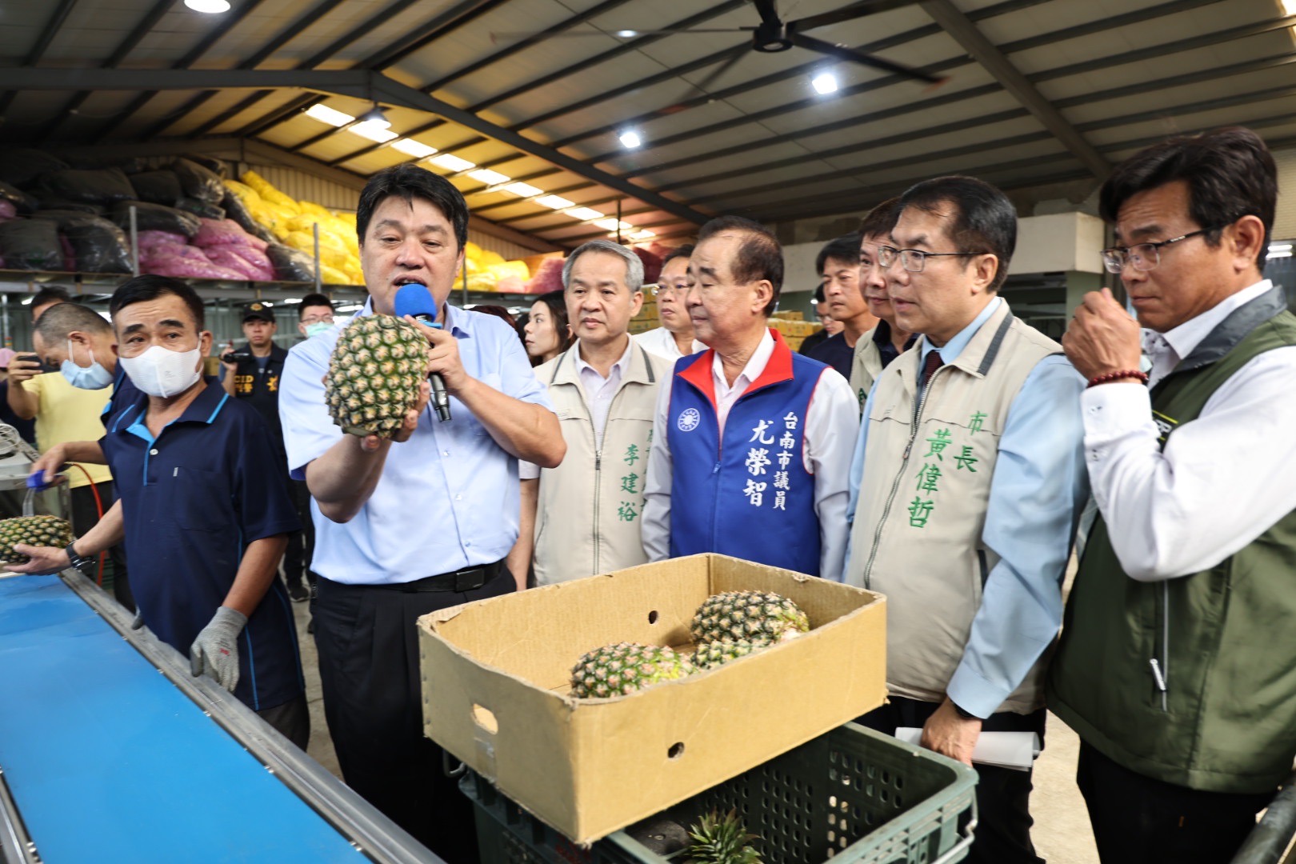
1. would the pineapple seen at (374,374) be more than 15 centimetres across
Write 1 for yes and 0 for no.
0
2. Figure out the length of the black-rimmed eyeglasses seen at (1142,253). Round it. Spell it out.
Fifteen centimetres.
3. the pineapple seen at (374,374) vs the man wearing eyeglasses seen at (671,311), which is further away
The man wearing eyeglasses.
